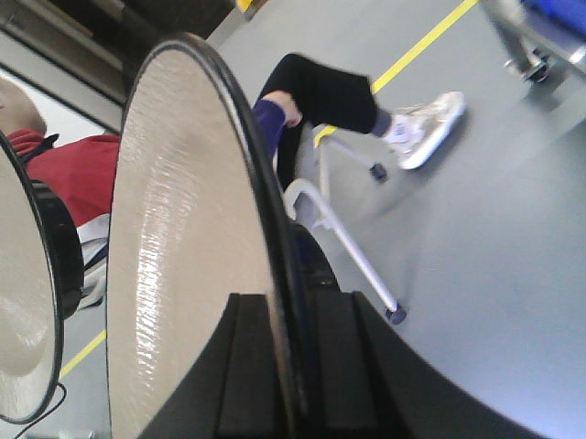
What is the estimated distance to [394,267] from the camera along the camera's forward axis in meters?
1.378

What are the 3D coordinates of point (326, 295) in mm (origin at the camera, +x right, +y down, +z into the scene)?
(8, 21, 104)

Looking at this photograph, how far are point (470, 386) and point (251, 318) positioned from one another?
3.764 ft

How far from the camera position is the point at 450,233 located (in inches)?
51.01

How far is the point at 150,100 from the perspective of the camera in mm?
192

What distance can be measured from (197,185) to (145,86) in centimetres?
4.7

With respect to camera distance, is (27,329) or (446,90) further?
(446,90)

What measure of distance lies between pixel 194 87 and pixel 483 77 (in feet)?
5.152

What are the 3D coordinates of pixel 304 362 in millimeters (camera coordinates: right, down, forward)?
(3, 31, 89)

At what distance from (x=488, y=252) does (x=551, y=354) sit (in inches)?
11.43

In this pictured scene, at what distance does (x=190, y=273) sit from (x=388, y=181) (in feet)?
4.769

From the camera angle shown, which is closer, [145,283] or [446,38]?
[145,283]

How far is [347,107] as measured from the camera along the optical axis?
1311 mm

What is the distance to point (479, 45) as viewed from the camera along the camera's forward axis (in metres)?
1.631

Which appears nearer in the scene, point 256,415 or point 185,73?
point 256,415

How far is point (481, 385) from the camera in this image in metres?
1.066

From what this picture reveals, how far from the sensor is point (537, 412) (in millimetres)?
969

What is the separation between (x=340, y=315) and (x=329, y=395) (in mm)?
22

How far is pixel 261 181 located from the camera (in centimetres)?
11.1

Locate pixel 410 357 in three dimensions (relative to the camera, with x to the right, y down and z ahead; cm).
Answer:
(2.2, 2.8, 8.5)

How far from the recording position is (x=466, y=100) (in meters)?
1.537

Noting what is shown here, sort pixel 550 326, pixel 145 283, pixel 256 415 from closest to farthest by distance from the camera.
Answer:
pixel 256 415, pixel 145 283, pixel 550 326

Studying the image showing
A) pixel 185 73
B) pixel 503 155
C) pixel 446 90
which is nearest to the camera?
pixel 185 73
